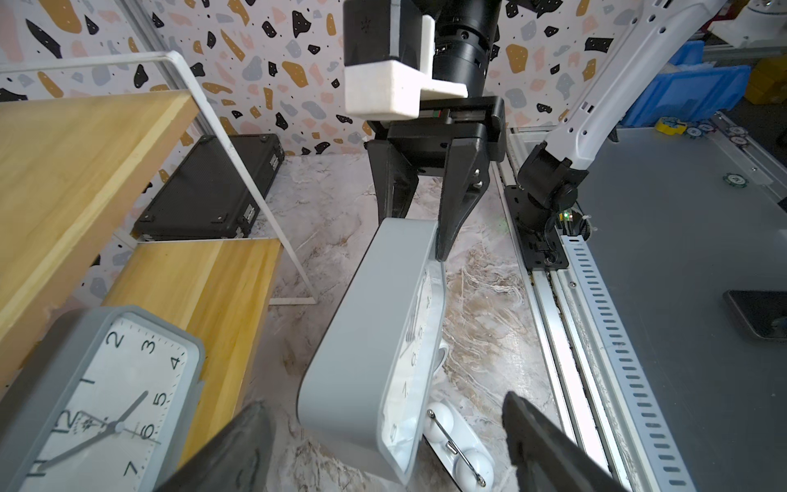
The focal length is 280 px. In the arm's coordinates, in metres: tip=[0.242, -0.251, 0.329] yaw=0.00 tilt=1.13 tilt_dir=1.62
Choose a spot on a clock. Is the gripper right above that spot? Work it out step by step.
Clock: at (99, 402)
Spot straight below the gripper: (406, 448)
Gap right in the picture ~ -0.198 m
Gap up in the picture ~ 0.021 m
Picture right, in the arm's axes = (cos(yaw), sin(yaw)) = (cos(0.00), sin(0.00)) = (1.000, 0.000)
Picture up, in the arm's axes = (-sin(yaw), cos(yaw)) = (0.000, 1.000)
Move = gap right * picture right + gap up * picture up = -0.198 * (1.000, 0.000) + 0.021 * (0.000, 1.000) = (-0.198, 0.021) m
New position = tip + move = (0.242, -0.251) + (-0.198, 0.021) = (0.044, -0.230) m
Distance to move = sqrt((-0.198)**2 + 0.021**2) = 0.199 m
Lined up (within 0.02 m)? 0.199 >= 0.02, so no
